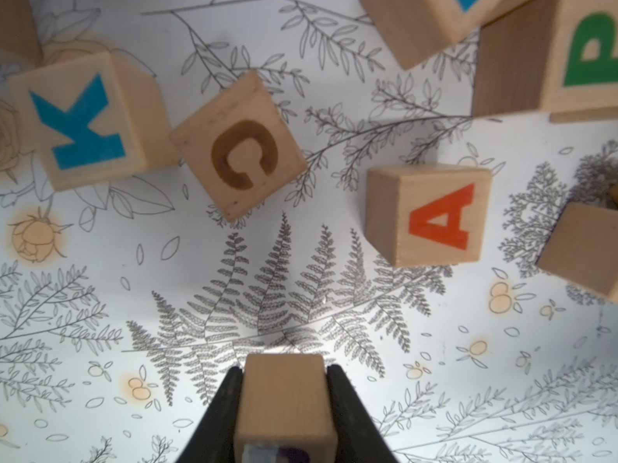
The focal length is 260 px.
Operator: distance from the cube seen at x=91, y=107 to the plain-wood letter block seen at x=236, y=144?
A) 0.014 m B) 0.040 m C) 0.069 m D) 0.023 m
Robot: B
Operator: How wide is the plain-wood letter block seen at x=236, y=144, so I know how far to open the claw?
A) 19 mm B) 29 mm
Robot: B
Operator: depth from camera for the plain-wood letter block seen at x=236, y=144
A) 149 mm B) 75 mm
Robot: B
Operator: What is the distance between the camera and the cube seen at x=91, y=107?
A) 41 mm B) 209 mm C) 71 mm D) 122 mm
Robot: C
